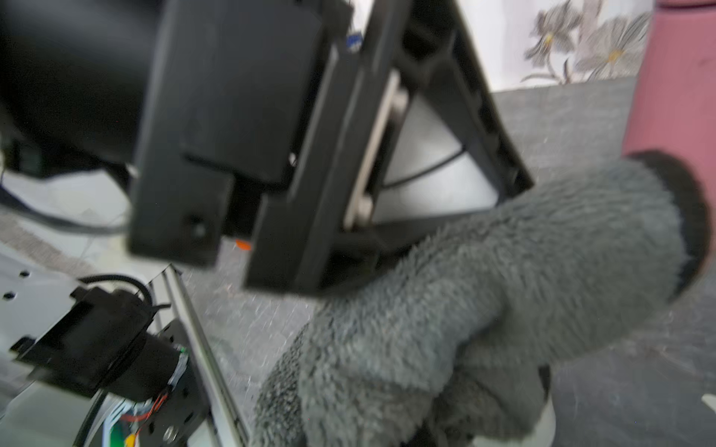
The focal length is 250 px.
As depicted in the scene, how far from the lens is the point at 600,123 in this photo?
37.7cm

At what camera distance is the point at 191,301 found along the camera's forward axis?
46.2 centimetres

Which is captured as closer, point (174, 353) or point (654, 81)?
point (654, 81)

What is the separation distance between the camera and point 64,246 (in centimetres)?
47.4

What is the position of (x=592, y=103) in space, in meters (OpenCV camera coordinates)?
(0.383, -0.178, 0.420)

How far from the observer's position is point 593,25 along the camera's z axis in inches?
17.27

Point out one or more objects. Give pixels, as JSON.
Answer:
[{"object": "fluffy grey cloth", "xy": [484, 290]}, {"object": "white thermos", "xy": [426, 162]}]

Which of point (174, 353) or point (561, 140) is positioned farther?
point (561, 140)

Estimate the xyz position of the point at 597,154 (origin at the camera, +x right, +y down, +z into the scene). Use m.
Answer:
(0.310, -0.077, 0.333)

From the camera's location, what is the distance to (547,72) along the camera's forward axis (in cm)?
51.6

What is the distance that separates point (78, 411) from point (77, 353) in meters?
0.230

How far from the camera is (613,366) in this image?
18.1 cm

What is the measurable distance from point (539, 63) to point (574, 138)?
24.4 centimetres

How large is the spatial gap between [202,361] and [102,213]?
393 mm

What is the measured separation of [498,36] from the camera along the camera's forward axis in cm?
54.5

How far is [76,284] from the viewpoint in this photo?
0.840ft

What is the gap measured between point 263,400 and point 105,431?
1.420 ft

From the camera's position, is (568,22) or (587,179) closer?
(587,179)
